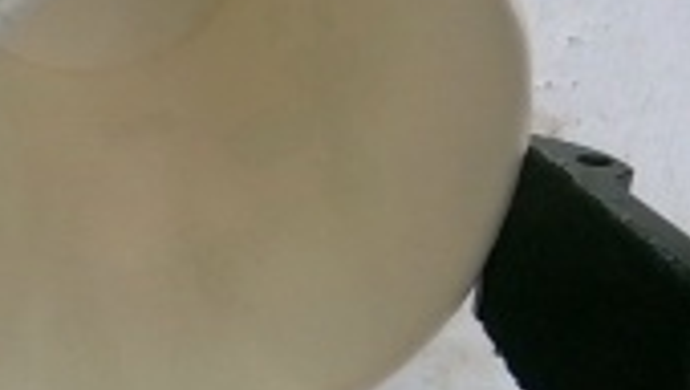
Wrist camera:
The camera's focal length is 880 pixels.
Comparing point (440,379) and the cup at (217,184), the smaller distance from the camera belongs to the cup at (217,184).
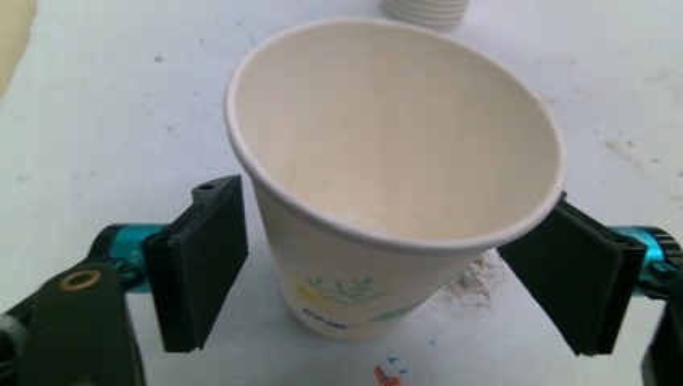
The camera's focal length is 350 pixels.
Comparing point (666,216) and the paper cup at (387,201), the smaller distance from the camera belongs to the paper cup at (387,201).
